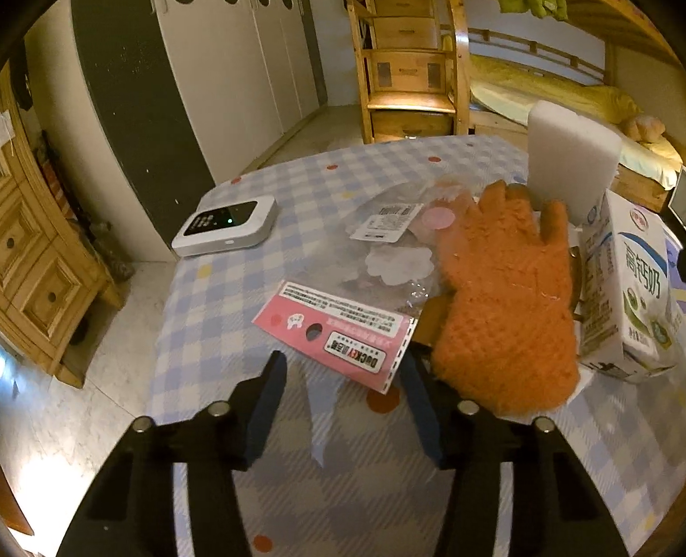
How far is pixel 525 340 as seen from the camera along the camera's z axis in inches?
3.55

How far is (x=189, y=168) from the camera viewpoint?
35.67 inches

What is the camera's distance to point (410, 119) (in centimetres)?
117.0

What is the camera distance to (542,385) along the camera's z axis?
8.1 centimetres

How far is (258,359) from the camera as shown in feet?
0.458

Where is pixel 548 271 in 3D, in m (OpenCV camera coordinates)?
(0.107, -0.005, 0.113)

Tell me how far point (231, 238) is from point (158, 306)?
83.7cm

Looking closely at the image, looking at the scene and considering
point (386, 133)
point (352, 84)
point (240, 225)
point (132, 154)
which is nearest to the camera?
point (240, 225)

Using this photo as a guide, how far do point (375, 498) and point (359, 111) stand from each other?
96.11 inches

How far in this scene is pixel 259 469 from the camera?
0.099 metres

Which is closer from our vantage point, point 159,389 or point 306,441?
point 306,441

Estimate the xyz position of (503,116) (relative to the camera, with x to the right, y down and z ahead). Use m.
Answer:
(0.707, -0.729, 0.893)

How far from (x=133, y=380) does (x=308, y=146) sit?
1500 mm

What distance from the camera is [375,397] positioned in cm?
11.7

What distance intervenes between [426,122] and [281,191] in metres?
1.224

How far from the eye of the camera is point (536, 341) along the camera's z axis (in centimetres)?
9.0

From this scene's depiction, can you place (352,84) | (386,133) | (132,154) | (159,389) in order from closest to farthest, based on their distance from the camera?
(159,389), (132,154), (386,133), (352,84)

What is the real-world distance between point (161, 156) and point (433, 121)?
121.2 cm

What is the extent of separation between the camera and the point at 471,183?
0.767ft

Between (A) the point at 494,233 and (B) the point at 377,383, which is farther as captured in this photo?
(A) the point at 494,233

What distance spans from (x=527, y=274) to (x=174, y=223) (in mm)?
1091

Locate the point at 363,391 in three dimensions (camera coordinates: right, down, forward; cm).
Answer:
(1.0, 5.3, 12.1)
